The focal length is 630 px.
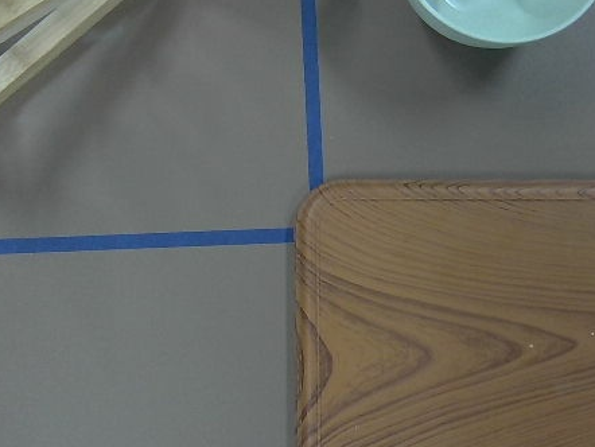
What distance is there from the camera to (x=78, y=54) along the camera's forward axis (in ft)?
1.37

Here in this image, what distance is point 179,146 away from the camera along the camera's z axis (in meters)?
0.42

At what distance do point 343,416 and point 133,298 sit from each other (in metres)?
0.16

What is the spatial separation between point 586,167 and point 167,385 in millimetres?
317

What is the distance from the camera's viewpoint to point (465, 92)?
43.4cm

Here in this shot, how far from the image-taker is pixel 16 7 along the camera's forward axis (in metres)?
0.34

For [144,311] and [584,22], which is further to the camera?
[584,22]

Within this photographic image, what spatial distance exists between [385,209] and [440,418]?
138mm

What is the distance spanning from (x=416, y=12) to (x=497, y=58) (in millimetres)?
71

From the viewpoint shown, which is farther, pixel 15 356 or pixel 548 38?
pixel 548 38

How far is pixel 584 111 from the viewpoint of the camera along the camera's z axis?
1.438 feet

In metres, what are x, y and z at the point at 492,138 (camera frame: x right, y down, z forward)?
(0.132, -0.058, 0.433)

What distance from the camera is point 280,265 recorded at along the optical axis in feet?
1.37

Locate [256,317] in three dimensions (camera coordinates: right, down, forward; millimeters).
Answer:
(-27, 62, 415)

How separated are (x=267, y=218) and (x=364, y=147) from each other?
0.08 metres

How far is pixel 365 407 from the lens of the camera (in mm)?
405

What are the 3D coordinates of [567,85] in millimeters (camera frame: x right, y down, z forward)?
(185, -95, 439)

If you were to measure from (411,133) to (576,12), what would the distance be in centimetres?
12.1

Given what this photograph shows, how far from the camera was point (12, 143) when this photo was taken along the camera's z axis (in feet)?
1.35

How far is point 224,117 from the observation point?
422mm

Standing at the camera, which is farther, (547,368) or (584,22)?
(584,22)
